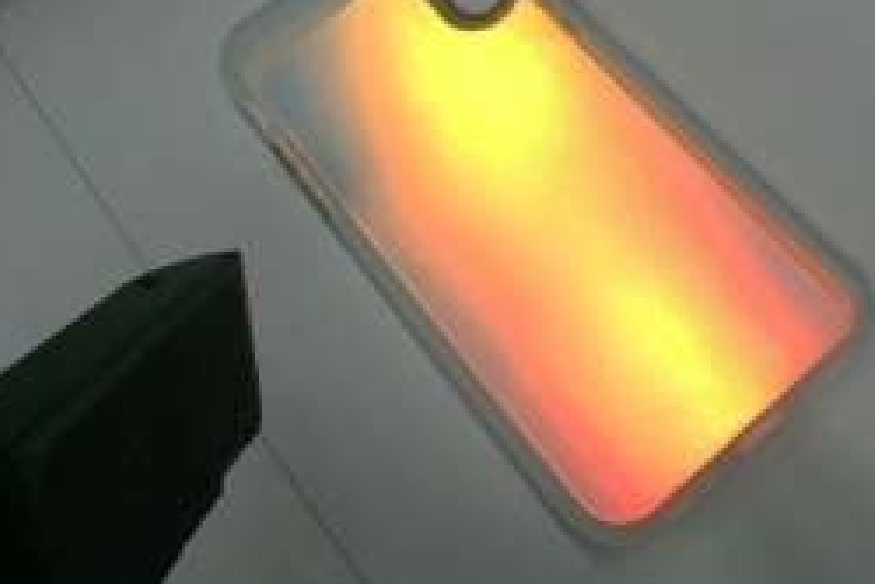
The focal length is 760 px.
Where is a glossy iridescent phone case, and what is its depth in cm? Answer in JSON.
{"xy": [614, 285], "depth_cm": 16.0}
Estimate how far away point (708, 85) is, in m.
0.175
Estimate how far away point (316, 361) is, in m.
0.159
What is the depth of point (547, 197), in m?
0.168
